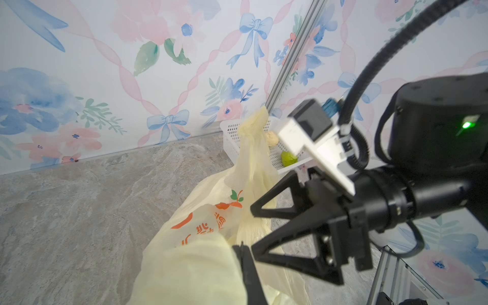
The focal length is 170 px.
> Need the green leaf seen at <148, 54>'s length. (in centimeters)
8.4
> What's the length of the vector from the basket seen at <229, 125> to the green leaf seen at <148, 54> (centimeters)?
31.7
